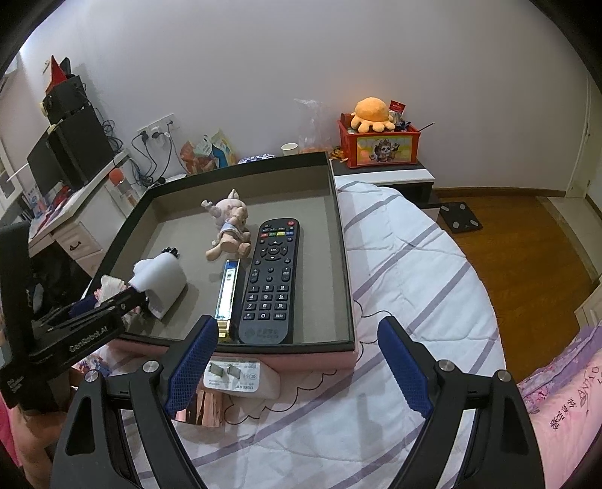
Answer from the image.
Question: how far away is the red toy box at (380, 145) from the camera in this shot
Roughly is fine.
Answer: 83 centimeters

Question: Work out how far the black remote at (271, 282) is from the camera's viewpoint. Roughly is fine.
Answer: 20 centimeters

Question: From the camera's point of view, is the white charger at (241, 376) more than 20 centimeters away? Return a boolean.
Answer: false

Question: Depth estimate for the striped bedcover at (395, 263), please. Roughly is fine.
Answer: 21 centimeters

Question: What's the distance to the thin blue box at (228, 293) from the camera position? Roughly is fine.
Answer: 20 centimeters

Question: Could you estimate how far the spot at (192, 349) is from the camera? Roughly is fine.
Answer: 8 centimeters

